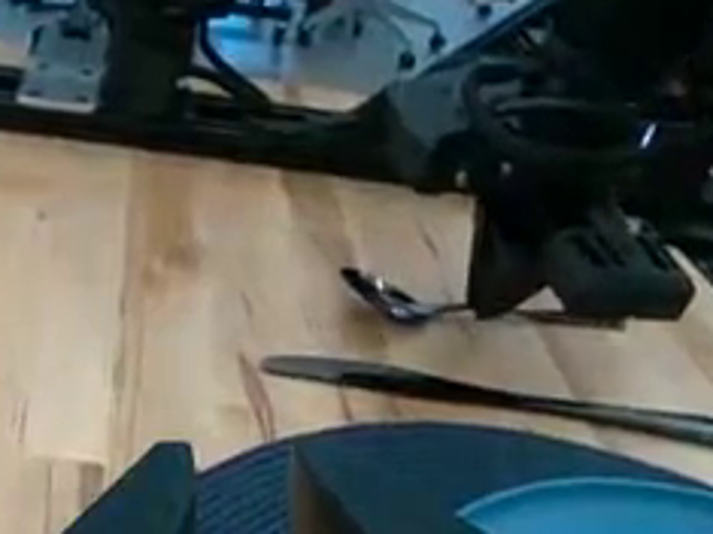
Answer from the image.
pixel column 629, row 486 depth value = 41 centimetres
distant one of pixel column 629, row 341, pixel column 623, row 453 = pixel column 629, row 341
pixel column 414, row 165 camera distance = 44 centimetres
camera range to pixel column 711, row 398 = 53 centimetres
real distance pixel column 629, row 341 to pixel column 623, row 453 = 11 centimetres
